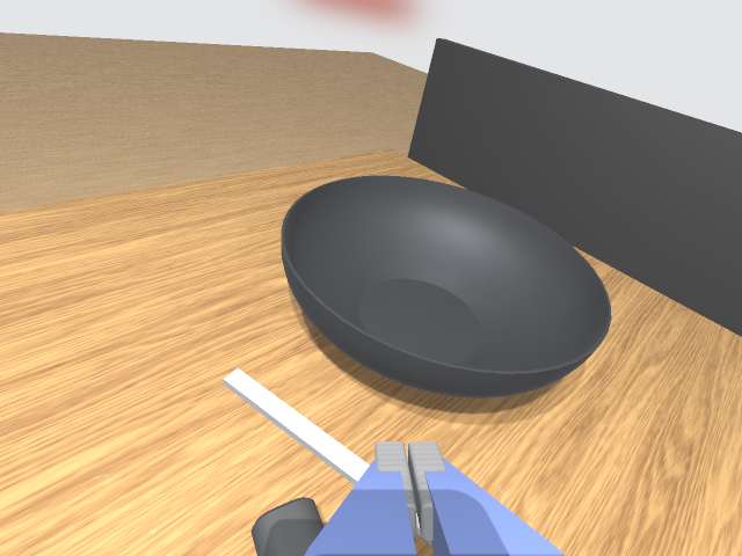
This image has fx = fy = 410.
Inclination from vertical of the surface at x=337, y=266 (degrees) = 57
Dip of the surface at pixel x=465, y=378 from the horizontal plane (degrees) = 86
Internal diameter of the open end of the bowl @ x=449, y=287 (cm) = 23
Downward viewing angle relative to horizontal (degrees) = 36
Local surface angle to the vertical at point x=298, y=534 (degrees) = 90
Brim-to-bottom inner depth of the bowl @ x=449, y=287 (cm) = 7
